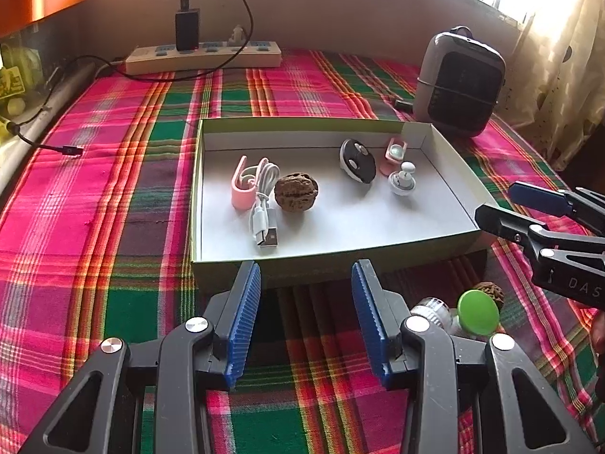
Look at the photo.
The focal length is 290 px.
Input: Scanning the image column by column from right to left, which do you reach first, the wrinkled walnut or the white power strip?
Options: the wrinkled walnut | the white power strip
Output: the wrinkled walnut
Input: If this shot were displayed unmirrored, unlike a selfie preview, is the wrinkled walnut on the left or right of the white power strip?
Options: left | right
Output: right
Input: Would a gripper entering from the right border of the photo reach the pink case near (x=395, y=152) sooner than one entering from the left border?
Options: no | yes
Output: yes
